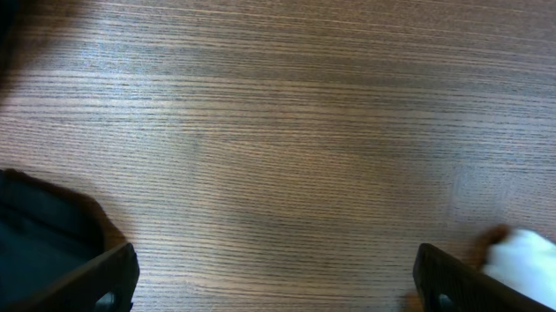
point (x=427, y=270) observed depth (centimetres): 8.7
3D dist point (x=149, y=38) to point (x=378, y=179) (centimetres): 15.4
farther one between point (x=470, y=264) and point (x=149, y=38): point (x=470, y=264)
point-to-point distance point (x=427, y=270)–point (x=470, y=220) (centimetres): 13.0
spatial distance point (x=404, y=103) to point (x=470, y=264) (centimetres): 12.2
